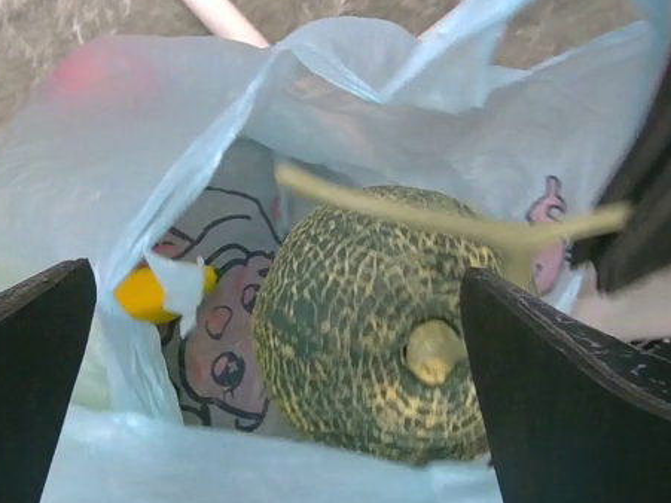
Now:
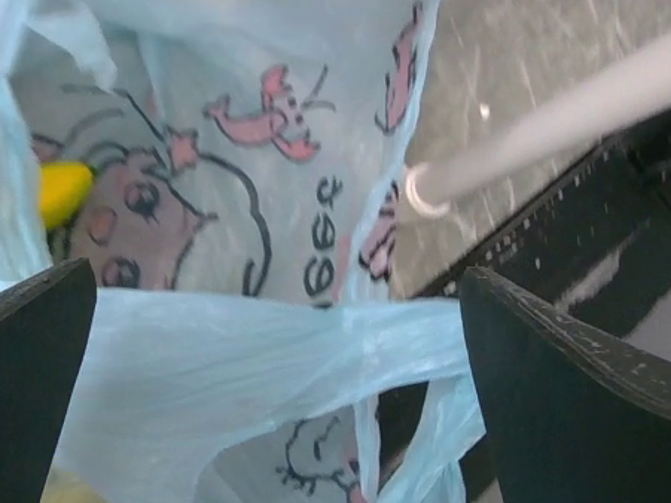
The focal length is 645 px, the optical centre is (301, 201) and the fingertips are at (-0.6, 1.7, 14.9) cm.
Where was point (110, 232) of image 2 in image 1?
[225, 328]
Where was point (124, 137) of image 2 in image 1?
[248, 241]
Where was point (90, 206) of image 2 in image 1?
[209, 303]
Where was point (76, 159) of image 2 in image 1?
[203, 259]
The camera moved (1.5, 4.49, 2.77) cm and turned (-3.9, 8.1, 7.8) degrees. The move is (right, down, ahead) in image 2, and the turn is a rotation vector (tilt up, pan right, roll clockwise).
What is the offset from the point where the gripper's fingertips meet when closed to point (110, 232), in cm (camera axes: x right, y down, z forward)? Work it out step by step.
In image 1: (225, 328)
Lens distortion: small
Without the rotation = (225, 328) rotated by (3.9, -8.1, -7.8) degrees = (148, 301)
Disparity in y = 301 − 232 = 69 px
Pixels from centre = 301 − 201 = 100 px
Depth = (focal length × move down − pixels from centre × move ahead) ÷ disparity = (645 × 4.49 − 100 × 2.77) ÷ 69 = (2896.05 − 277) ÷ 69 = 2619.05 ÷ 69 = 38.0 cm
Right of the camera = (x − centre x) × depth ÷ focal length = (110 − 301) × 38.0 ÷ 645 = -11.3 cm
Down from the camera = (y − centre y) × depth ÷ focal length = (232 − 201) × 38.0 ÷ 645 = 1.8 cm
Offset = (right, down, depth) − fingertips = (-11.3, 1.8, 38.0) − (-0.6, 1.7, 14.9) = (-10.7, 0.1, 23.1) cm
Between the fingers? no
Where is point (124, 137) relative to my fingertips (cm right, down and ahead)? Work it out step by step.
In image 1: (248, 241)
Lens distortion: small
Without the rotation = (248, 241) rotated by (3.9, -8.1, -7.8) degrees = (158, 211)
Disparity in y = 211 − 137 = 74 px
Pixels from centre = 211 − 201 = 10 px
Depth = (focal length × move down − pixels from centre × move ahead) ÷ disparity = (645 × 4.49 − 10 × 2.77) ÷ 74 = (2896.05 − 27.7) ÷ 74 = 2868.35 ÷ 74 = 38.8 cm
Right of the camera = (x − centre x) × depth ÷ focal length = (124 − 301) × 38.8 ÷ 645 = -10.6 cm
Down from the camera = (y − centre y) × depth ÷ focal length = (137 − 201) × 38.8 ÷ 645 = -3.8 cm
Offset = (right, down, depth) − fingertips = (-10.6, -3.8, 38.8) − (-0.6, 1.7, 14.9) = (-10.0, -5.5, 23.9) cm
Between the fingers? no
